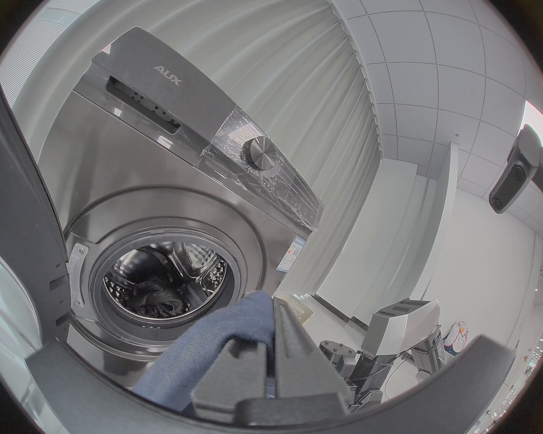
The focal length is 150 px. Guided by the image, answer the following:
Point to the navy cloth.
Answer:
(220, 341)

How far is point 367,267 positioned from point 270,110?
7.977 feet

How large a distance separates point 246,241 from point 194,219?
0.387 feet

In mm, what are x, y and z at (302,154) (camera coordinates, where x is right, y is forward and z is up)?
(226, 1059, 457)

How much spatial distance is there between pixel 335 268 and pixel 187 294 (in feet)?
7.665

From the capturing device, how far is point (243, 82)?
0.618 meters

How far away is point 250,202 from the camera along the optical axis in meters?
0.277

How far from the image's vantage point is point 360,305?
199.7 cm

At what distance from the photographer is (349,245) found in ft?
7.661

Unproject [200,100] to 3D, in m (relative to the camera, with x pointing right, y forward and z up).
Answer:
(-0.095, 0.165, 0.160)

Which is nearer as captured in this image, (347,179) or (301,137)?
(301,137)

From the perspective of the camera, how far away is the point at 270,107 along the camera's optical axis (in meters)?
0.768

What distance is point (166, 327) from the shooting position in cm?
29.7

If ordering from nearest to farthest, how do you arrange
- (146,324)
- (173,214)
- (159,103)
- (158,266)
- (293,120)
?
(159,103)
(173,214)
(146,324)
(158,266)
(293,120)

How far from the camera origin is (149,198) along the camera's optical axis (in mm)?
175

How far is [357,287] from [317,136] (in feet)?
7.167

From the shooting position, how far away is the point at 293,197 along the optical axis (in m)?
0.342

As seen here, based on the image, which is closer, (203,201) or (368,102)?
(203,201)
